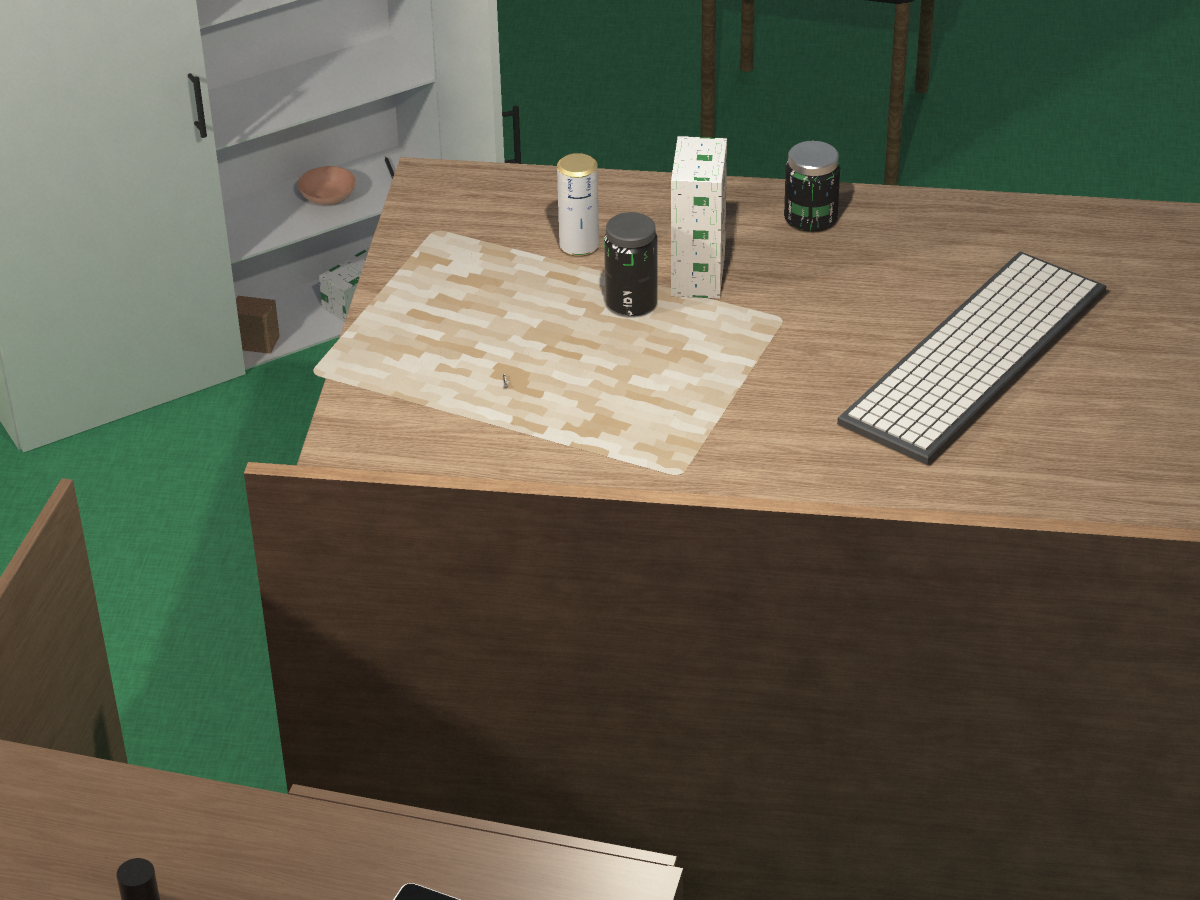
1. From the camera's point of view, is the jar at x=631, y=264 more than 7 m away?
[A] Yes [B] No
[B] No
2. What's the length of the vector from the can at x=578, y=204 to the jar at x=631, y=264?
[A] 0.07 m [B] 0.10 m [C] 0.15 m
[C] 0.15 m
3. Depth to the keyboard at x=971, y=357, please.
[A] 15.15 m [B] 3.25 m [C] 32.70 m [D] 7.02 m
[B] 3.25 m
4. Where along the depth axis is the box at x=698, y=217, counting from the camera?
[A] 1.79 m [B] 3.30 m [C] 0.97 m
[B] 3.30 m
